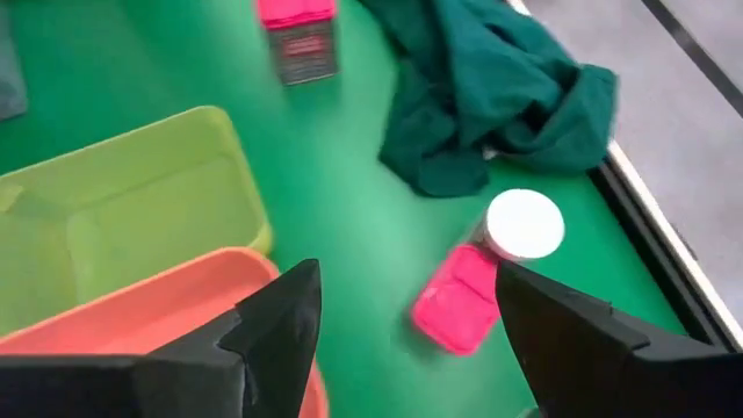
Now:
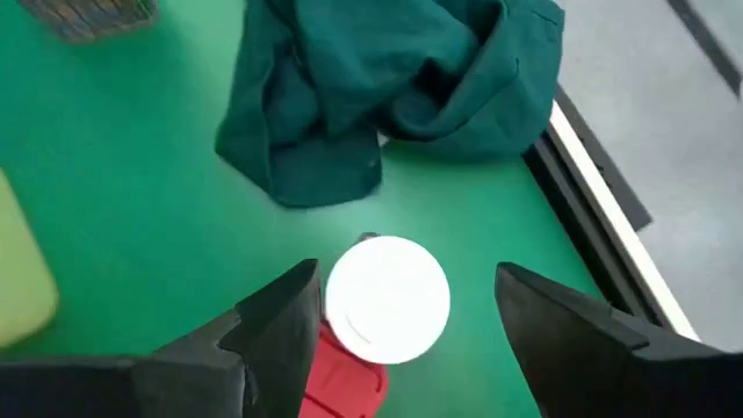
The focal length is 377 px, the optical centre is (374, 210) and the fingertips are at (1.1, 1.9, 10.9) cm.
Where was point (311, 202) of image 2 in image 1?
[443, 193]
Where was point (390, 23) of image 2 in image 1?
[509, 78]
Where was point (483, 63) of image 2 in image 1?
[566, 106]
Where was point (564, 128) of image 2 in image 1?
[619, 156]
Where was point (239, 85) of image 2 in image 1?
[398, 116]
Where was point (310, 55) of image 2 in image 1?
[457, 94]
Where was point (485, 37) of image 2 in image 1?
[568, 90]
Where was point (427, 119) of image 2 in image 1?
[528, 139]
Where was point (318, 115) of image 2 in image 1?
[454, 134]
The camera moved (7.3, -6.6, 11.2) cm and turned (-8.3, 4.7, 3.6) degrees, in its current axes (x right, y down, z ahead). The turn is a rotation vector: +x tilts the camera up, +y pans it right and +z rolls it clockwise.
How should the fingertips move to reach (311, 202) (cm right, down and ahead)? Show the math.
In image 1: (443, 193)
Lens distortion: small
Corrected for the turn = (443, 193) rotated by (8.3, -4.7, -3.6) degrees = (409, 135)
Parallax in x = 409 - 311 = 98 px
Pixels from centre = 409 - 374 = 35 px
Depth = (focal length * move right - pixels from centre * move ahead) / parallax = (377 * 7.3 - 35 * 11.2) / 98 = (2752.1 - 392) / 98 = 2360.1 / 98 = 24.1 cm
Right of the camera = (x - centre x) * depth / focal length = (311 - 374) * 24.1 / 377 = -4.0 cm
Down from the camera = (y - centre y) * depth / focal length = (202 - 210) * 24.1 / 377 = -0.5 cm
From the fingertips = (right, down, depth) - fingertips = (-4.0, -0.5, 24.1) - (1.1, 1.9, 10.9) = (-5.1, -2.4, 13.2) cm
Is that point where the fingertips would close? no
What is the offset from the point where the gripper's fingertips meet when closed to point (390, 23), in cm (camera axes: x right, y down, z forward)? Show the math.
In image 1: (509, 78)
Lens distortion: small
Corrected for the turn = (509, 78) rotated by (8.3, -4.7, -3.6) degrees = (472, 10)
Parallax in x = 472 - 390 = 82 px
Pixels from centre = 472 - 374 = 98 px
Depth = (focal length * move right - pixels from centre * move ahead) / parallax = (377 * 7.3 - 98 * 11.2) / 82 = (2752.1 - 1097.6) / 82 = 1654.5 / 82 = 20.2 cm
Right of the camera = (x - centre x) * depth / focal length = (390 - 374) * 20.2 / 377 = 0.9 cm
Down from the camera = (y - centre y) * depth / focal length = (23 - 210) * 20.2 / 377 = -10.0 cm
From the fingertips = (right, down, depth) - fingertips = (0.9, -10.0, 20.2) - (1.1, 1.9, 10.9) = (-0.2, -11.9, 9.3) cm
Is that point where the fingertips would close? no
